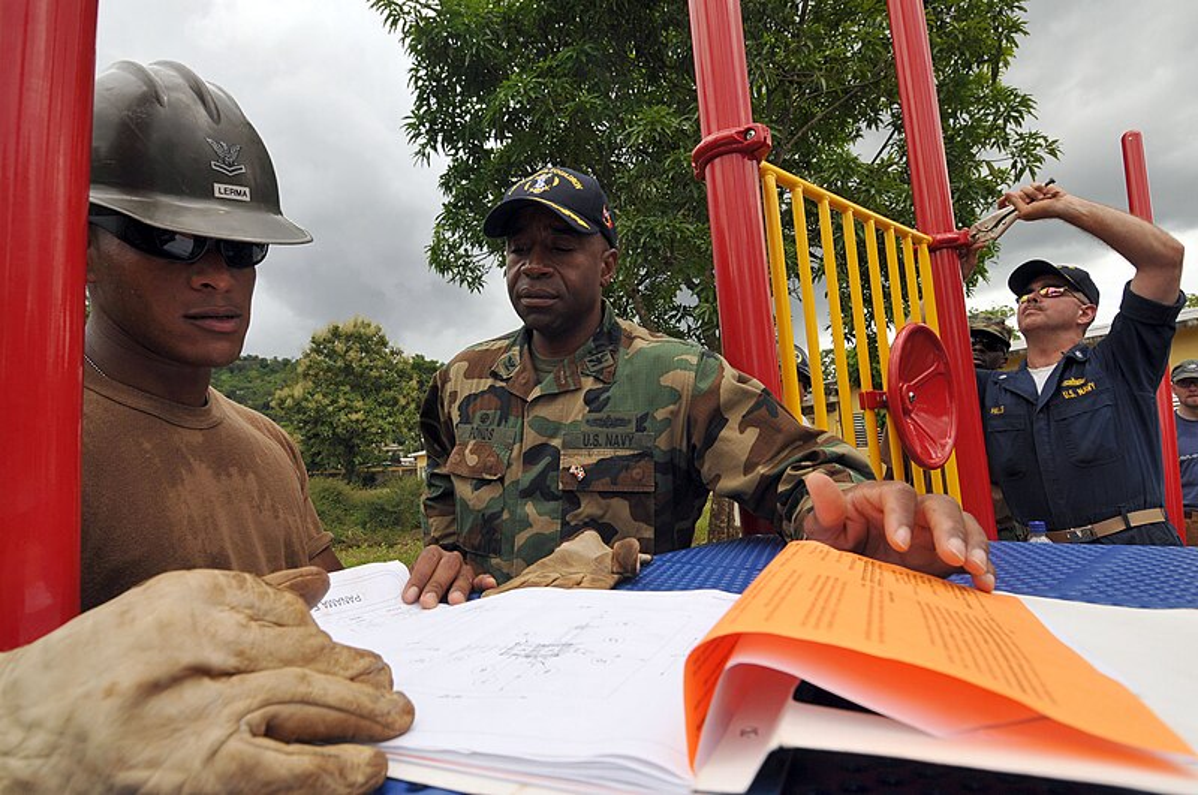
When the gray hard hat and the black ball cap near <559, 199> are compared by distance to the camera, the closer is the gray hard hat.
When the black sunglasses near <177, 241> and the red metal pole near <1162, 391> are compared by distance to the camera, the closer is the black sunglasses.
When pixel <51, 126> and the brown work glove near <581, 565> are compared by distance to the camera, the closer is pixel <51, 126>.
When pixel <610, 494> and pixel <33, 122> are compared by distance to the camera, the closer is pixel <33, 122>.
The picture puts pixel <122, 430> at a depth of 0.868 meters.
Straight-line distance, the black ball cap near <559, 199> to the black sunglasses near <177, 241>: 0.680 meters.
